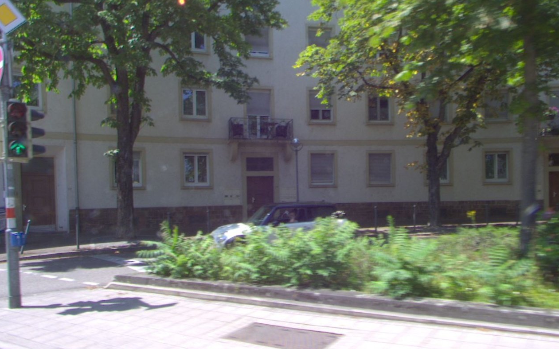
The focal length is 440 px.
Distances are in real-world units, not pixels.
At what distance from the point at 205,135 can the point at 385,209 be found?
9.58m

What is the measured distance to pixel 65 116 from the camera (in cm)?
1854

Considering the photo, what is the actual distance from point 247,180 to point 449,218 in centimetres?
1047

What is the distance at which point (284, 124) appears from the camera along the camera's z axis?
2083 centimetres

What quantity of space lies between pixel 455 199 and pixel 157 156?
48.5 ft

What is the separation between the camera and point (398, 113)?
18.4 metres

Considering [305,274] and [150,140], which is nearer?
[305,274]

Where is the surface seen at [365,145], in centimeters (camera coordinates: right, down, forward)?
(439, -138, 2215)

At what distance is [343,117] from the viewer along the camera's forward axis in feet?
72.5

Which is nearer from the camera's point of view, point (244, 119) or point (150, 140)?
point (150, 140)

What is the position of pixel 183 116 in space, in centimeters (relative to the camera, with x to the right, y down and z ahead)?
(-443, -258, 2052)

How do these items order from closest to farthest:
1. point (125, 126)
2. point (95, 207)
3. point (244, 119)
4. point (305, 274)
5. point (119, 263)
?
1. point (305, 274)
2. point (119, 263)
3. point (125, 126)
4. point (95, 207)
5. point (244, 119)

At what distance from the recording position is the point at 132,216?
1607 cm

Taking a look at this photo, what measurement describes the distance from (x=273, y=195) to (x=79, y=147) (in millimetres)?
8830

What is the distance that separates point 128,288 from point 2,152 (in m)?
2.84

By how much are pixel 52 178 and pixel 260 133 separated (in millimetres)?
9355

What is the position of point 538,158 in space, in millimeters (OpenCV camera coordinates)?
(4473, -262, 7403)

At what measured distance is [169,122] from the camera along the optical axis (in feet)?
66.2

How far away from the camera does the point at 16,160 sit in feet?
22.1

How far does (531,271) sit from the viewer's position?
230 inches

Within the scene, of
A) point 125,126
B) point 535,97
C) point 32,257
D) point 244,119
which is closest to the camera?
point 535,97

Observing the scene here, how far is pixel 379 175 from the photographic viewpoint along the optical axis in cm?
2227
